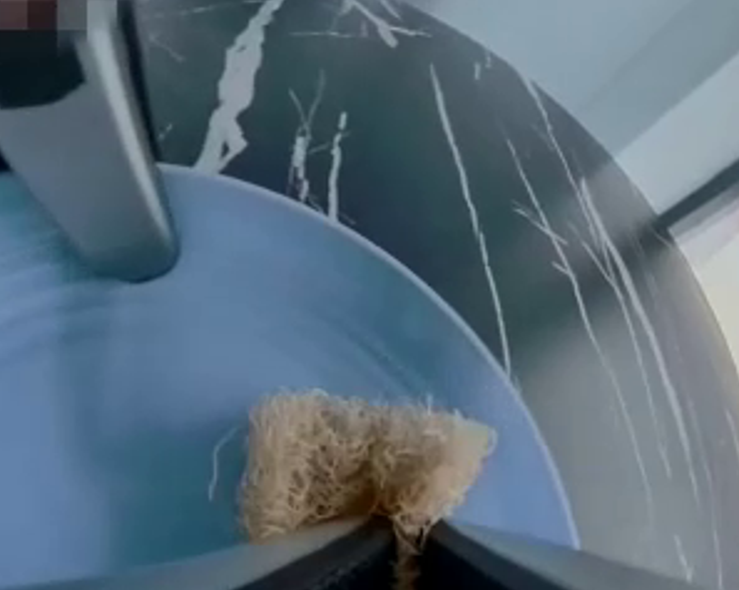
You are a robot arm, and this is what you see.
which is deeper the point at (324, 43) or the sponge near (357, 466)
The point at (324, 43)
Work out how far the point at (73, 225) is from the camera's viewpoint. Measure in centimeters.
8.3 centimeters
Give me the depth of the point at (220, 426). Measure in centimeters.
10.7 centimeters
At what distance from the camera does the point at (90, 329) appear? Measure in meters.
0.102 meters
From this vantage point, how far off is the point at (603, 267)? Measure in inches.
10.5 inches
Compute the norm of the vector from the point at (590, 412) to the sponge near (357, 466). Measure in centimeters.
15.0 centimeters
